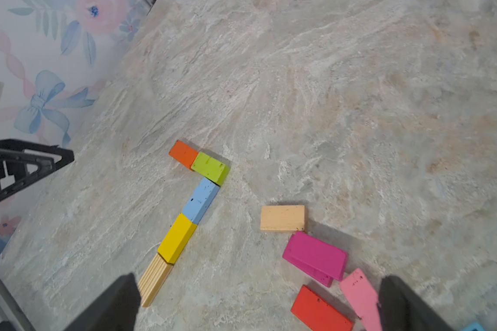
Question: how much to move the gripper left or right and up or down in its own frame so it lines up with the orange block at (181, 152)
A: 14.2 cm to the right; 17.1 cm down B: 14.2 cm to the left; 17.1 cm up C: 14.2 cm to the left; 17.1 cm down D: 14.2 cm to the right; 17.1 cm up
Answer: C: 14.2 cm to the left; 17.1 cm down

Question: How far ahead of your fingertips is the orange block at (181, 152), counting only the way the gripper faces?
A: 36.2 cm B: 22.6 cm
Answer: A: 36.2 cm

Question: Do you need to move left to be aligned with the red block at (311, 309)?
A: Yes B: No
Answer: B: No

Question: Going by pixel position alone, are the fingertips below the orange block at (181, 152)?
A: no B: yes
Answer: B: yes

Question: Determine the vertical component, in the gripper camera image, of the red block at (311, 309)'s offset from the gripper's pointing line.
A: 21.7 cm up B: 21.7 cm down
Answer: B: 21.7 cm down

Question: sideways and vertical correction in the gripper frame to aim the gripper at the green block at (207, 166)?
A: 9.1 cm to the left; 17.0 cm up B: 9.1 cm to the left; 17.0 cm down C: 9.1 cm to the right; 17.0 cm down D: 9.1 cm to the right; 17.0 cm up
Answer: B: 9.1 cm to the left; 17.0 cm down

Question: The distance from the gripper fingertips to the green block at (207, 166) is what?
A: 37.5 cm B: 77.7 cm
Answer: A: 37.5 cm

